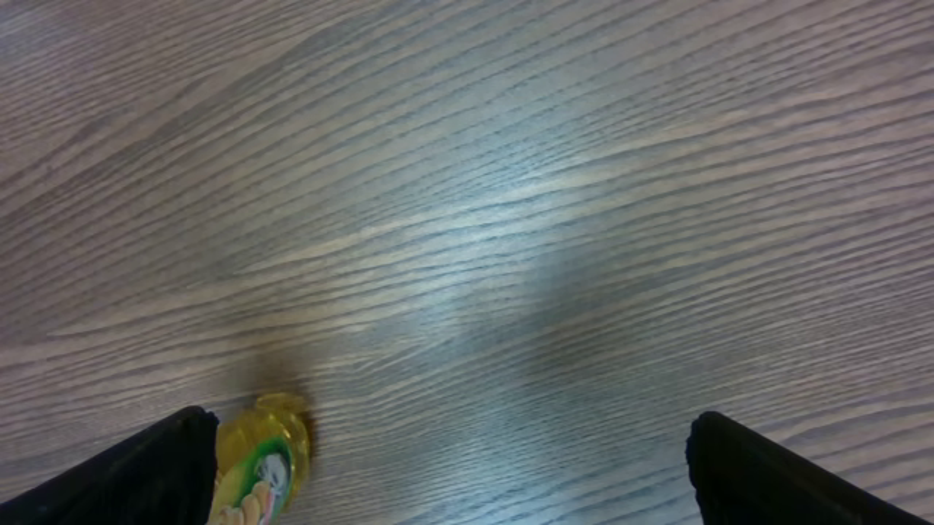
Query: Work out how far the bottle is from the camera's viewpoint. In cm, please.
Result: 24.5
Query: To point the jaws dead-on at the bottle, how much should they move horizontally and vertically in the tool frame? In cm, please. Count left and up as positive.
Result: [10.4, -11.5]
